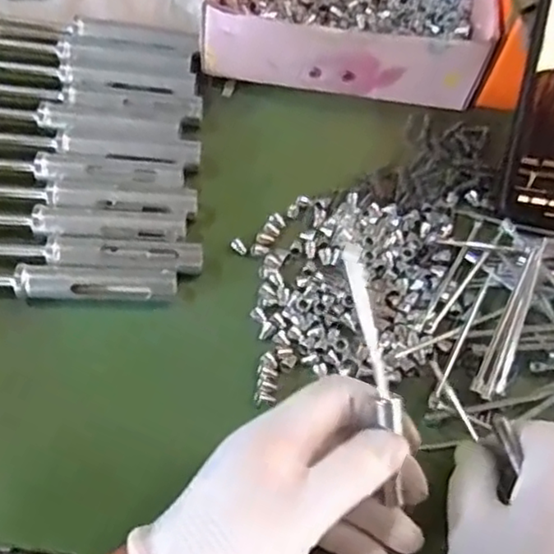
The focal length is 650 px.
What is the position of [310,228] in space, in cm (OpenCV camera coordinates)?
(1.9, -2.7, 39.6)

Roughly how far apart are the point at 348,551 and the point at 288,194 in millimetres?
215

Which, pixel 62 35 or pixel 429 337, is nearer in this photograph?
pixel 429 337

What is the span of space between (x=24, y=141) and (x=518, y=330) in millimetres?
309

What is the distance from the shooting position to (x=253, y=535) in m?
0.239

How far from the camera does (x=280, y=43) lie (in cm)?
41.3

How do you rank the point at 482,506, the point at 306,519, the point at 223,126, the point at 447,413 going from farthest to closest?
the point at 223,126, the point at 447,413, the point at 482,506, the point at 306,519

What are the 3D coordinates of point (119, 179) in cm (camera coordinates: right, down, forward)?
(-9.4, -5.7, 39.2)

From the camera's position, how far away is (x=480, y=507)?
28.3 centimetres

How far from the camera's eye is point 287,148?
0.423m

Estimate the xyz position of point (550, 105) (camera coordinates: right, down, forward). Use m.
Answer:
(0.154, -0.095, 0.395)

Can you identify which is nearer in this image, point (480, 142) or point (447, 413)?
point (447, 413)

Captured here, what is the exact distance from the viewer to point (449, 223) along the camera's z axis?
1.316ft

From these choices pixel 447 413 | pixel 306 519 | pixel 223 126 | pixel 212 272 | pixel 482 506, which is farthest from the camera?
pixel 223 126

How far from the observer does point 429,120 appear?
0.437 metres

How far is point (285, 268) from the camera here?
0.382 m

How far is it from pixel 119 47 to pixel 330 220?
0.186 meters

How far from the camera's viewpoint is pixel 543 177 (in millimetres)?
398

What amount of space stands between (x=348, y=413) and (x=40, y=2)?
37.1 cm

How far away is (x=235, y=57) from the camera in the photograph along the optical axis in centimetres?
42.5

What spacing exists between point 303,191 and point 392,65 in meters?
0.093

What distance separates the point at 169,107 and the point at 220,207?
0.074m
